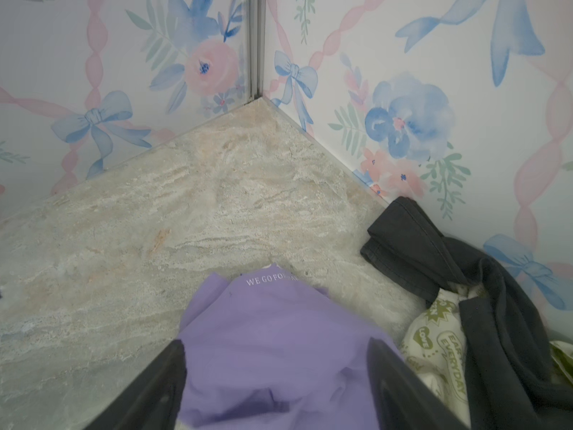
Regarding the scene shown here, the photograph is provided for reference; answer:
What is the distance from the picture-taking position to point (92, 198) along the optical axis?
1.469ft

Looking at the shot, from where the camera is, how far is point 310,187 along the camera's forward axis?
1.699ft

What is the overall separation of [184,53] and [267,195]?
13.06 inches

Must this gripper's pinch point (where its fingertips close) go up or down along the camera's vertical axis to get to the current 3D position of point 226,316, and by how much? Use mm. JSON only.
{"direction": "down", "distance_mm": 72}

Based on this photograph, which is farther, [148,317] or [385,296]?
[385,296]

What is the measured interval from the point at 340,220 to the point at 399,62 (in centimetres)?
26.7

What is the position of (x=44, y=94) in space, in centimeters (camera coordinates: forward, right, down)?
(38.2, -39.9, -18.7)

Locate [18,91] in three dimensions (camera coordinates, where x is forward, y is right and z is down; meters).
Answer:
(0.357, -0.417, -0.181)

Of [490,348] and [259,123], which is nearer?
[490,348]

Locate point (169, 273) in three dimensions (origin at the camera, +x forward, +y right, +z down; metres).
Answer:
(0.399, -0.197, 0.092)

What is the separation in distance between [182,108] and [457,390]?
27.59 inches

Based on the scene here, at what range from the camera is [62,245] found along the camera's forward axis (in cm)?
39.9

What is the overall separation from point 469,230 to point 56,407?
670mm

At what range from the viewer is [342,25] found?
0.423 m

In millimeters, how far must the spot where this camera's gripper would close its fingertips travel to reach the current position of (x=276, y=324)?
223

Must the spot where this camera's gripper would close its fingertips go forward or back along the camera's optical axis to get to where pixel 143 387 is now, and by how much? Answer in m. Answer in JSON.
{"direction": "back", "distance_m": 0.024}

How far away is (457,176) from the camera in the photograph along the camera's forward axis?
16.17 inches

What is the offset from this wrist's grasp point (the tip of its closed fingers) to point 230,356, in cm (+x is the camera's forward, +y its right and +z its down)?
(18.7, -6.2, 10.4)

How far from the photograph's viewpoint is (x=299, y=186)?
51.6cm

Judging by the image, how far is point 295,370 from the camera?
0.285 meters

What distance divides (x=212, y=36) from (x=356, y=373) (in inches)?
25.73

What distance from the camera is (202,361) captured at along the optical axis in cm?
27.7

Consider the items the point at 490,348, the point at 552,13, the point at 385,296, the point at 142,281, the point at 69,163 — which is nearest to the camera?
the point at 552,13

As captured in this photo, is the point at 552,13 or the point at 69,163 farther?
the point at 69,163

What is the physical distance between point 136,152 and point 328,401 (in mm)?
607

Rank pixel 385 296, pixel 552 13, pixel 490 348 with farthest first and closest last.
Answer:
pixel 385 296, pixel 490 348, pixel 552 13

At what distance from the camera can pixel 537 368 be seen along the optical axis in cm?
32.3
